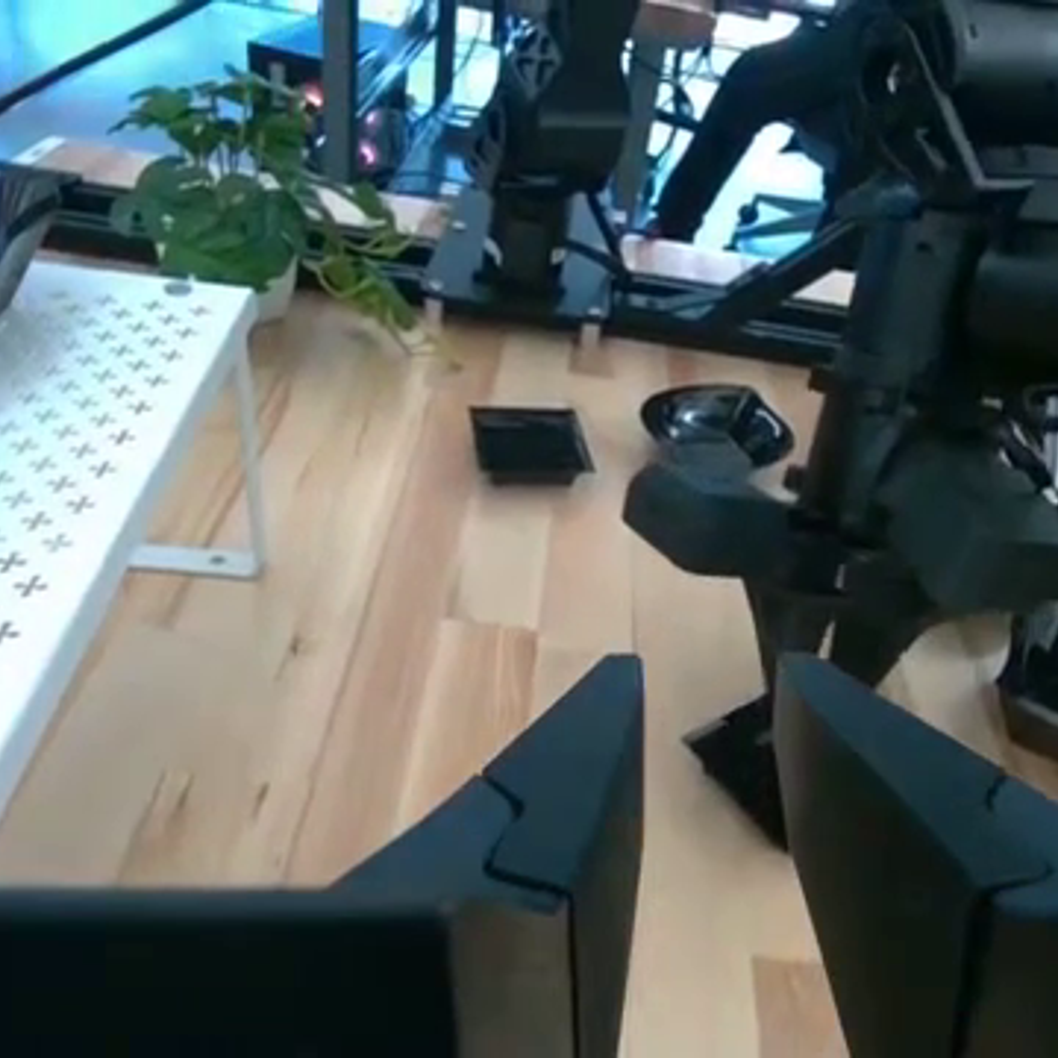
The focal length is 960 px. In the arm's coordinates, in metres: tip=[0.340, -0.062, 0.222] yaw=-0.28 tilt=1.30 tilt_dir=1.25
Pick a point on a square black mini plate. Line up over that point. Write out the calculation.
Square black mini plate: pixel (527, 439)
Spot straight below the gripper: below the picture
Offset right in the picture ≈ -0.043 m
Offset up in the picture ≈ 0.391 m
Picture right, in the arm's axes = (cos(yaw), sin(yaw)) = (cos(-0.28), sin(-0.28)) = (0.961, -0.276)
Picture up, in the arm's axes = (-sin(yaw), cos(yaw)) = (0.276, 0.961)
Move = offset right × picture right + offset up × picture up = -0.043 × (0.961, -0.276) + 0.391 × (0.276, 0.961) = (0.067, 0.388) m
Goal = tip + move = (0.340, -0.062) + (0.067, 0.388) = (0.407, 0.326) m
Distance to move = √(0.067² + 0.388²) = 0.394 m
Already lined up (within 0.02 m)? 0.394 ≥ 0.02, so no
